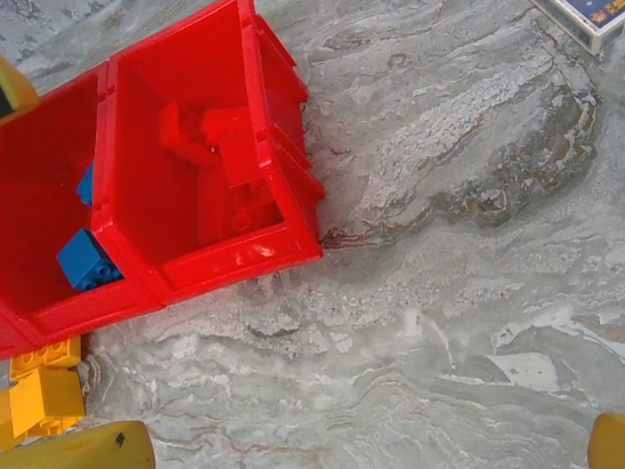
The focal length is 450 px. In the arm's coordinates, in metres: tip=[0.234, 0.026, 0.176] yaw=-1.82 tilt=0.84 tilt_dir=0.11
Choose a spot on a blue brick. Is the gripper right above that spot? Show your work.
Blue brick: at (89, 269)
Spot straight below the gripper: (481, 428)
Offset right in the image ≈ -0.271 m
Offset up in the image ≈ 0.115 m
Image right, in the arm's axes = (cos(yaw), sin(yaw)) = (cos(-1.82), sin(-1.82)) = (-0.247, -0.969)
Image up, in the arm's axes = (-sin(yaw), cos(yaw)) = (0.969, -0.247)
Move = offset right × image right + offset up × image up = -0.271 × (-0.247, -0.969) + 0.115 × (0.969, -0.247) = (0.178, 0.234) m
Target = tip + move = (0.234, 0.026) + (0.178, 0.234) = (0.412, 0.260) m
Length of the move = √(0.178² + 0.234²) = 0.294 m
Lined up (within 0.02 m)? 0.294 ≥ 0.02, so no
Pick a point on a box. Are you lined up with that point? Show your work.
Box: at (594, 19)
Spot straight below the gripper: (481, 428)
Offset right in the image ≈ 0.091 m
Offset up in the image ≈ 0.225 m
Image right, in the arm's axes = (cos(yaw), sin(yaw)) = (cos(-1.82), sin(-1.82)) = (-0.247, -0.969)
Image up, in the arm's axes = (-sin(yaw), cos(yaw)) = (0.969, -0.247)
Move = offset right × image right + offset up × image up = 0.091 × (-0.247, -0.969) + 0.225 × (0.969, -0.247) = (0.196, -0.144) m
Target = tip + move = (0.234, 0.026) + (0.196, -0.144) = (0.430, -0.118) m
Length of the move = √(0.196² + (-0.144)²) = 0.243 m
Lined up (within 0.02 m)? 0.243 ≥ 0.02, so no
